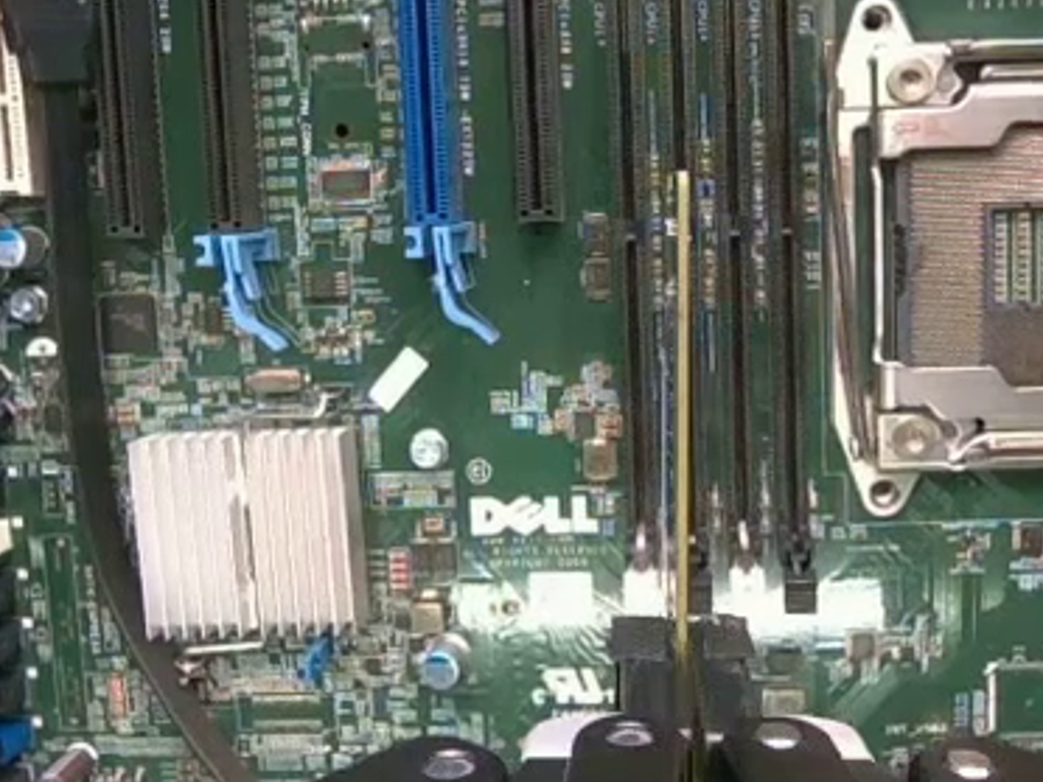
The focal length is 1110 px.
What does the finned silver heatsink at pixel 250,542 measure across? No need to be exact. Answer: 4 centimetres
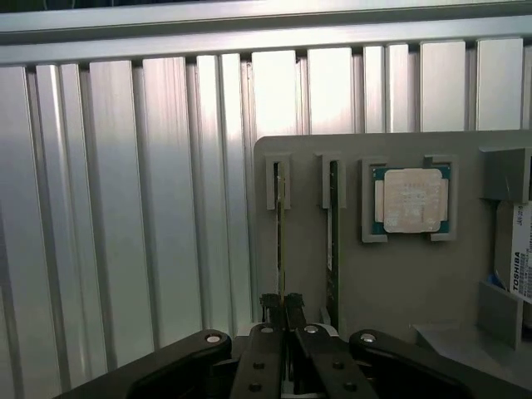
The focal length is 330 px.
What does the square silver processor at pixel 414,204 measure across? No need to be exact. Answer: 4 centimetres
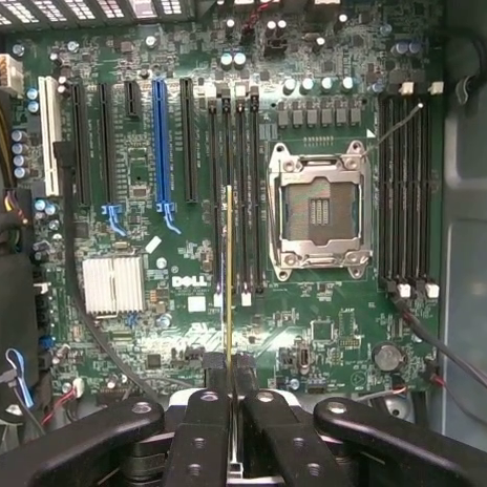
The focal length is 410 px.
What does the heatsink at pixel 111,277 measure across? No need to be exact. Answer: 5 centimetres
